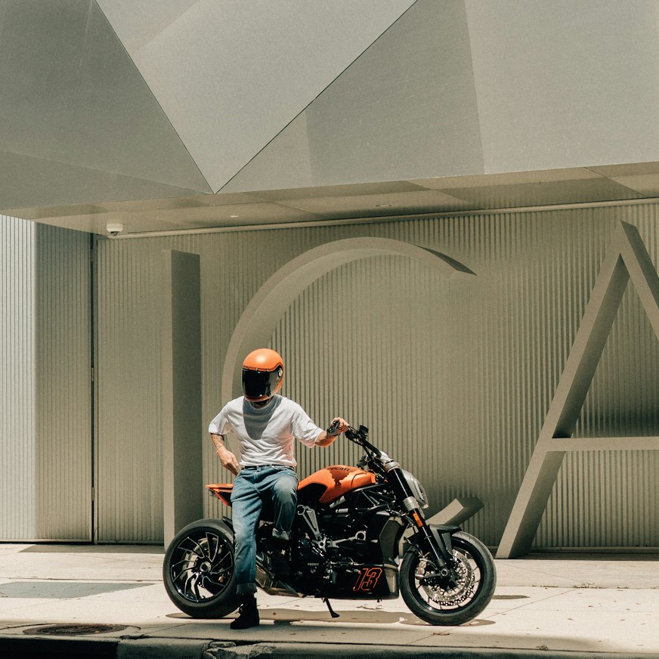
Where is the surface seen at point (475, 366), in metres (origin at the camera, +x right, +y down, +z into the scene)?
(1.56, 0.39, 12.92)

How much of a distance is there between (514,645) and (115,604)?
136 inches

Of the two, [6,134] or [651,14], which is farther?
[6,134]

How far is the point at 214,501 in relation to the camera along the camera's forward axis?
13542 mm

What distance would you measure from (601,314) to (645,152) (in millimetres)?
2093

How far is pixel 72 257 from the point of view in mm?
14320

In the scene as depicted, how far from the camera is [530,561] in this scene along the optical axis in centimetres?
1171

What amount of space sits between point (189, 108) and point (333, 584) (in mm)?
5214

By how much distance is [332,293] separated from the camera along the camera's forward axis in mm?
13500

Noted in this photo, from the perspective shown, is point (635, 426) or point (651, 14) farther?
point (635, 426)

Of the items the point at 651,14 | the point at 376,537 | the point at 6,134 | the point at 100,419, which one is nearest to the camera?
the point at 376,537

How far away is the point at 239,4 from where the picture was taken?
1127cm

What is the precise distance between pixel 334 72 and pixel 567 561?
513 centimetres

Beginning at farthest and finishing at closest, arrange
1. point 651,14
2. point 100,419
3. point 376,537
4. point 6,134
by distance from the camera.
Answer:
point 100,419, point 6,134, point 651,14, point 376,537

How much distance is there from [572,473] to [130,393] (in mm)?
5090

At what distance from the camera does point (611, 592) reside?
31.3ft

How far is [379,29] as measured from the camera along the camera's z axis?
35.3 feet

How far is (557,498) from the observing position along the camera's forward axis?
41.5 feet

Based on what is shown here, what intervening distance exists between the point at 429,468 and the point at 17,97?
5699 mm

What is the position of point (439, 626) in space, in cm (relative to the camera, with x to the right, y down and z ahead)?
(71, 192, 783)

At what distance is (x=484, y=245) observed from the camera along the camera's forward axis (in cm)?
1294

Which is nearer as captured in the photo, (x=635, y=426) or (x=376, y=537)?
(x=376, y=537)

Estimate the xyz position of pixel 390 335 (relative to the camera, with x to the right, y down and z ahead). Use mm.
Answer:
(664, 70, 13265)
